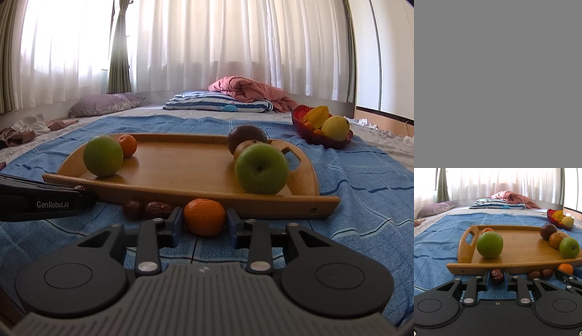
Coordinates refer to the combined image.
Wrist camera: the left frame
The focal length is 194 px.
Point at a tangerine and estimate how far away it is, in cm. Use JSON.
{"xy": [204, 216], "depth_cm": 13.7}
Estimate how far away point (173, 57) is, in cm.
162.5
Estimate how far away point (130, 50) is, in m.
1.58
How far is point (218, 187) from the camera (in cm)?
23.7
